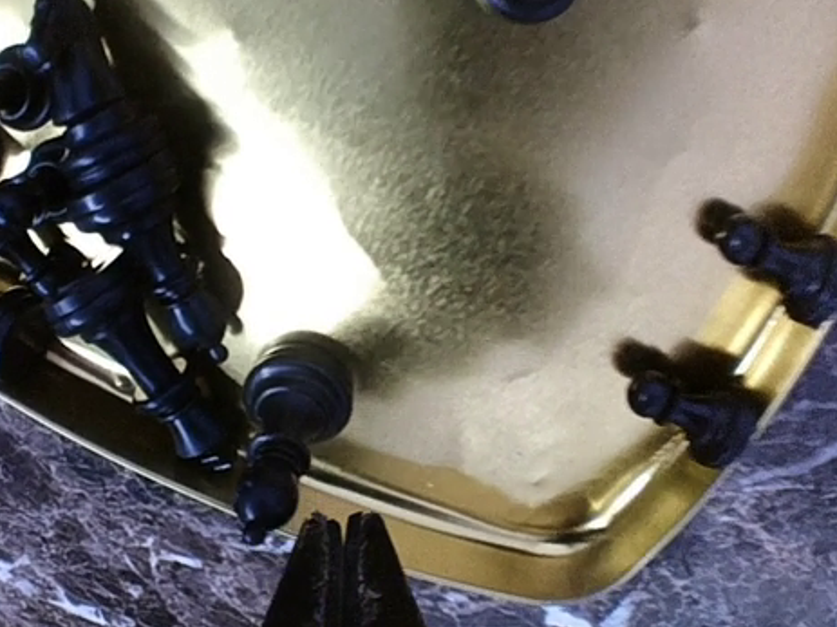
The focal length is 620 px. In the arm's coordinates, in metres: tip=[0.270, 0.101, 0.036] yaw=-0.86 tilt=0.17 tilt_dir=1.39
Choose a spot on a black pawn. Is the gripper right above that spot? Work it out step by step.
Black pawn: at (297, 391)
Spot straight below the gripper: (355, 455)
Error right in the image ≈ -0.009 m
Error up in the image ≈ 0.021 m
Image right, in the arm's axes = (cos(yaw), sin(yaw)) = (cos(-0.86), sin(-0.86)) = (0.652, -0.758)
Image up, in the arm's axes = (-sin(yaw), cos(yaw)) = (0.758, 0.652)
Move = error right × image right + error up × image up = -0.009 × (0.652, -0.758) + 0.021 × (0.758, 0.652) = (0.010, 0.021) m
New position = tip + move = (0.270, 0.101) + (0.010, 0.021) = (0.280, 0.122) m
Distance to move = √(0.010² + 0.021²) = 0.023 m
Lined up (within 0.02 m)? 0.023 ≥ 0.02, so no
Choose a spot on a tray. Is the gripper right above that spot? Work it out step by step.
Tray: at (454, 188)
Spot straight below the gripper: (355, 455)
Error right in the image ≈ 0.015 m
Error up in the image ≈ 0.054 m
Image right, in the arm's axes = (cos(yaw), sin(yaw)) = (cos(-0.86), sin(-0.86)) = (0.652, -0.758)
Image up, in the arm's axes = (-sin(yaw), cos(yaw)) = (0.758, 0.652)
Move = error right × image right + error up × image up = 0.015 × (0.652, -0.758) + 0.054 × (0.758, 0.652) = (0.051, 0.024) m
New position = tip + move = (0.270, 0.101) + (0.051, 0.024) = (0.321, 0.125) m
Distance to move = √(0.051² + 0.024²) = 0.056 m
Lined up (within 0.02 m)? 0.056 ≥ 0.02, so no
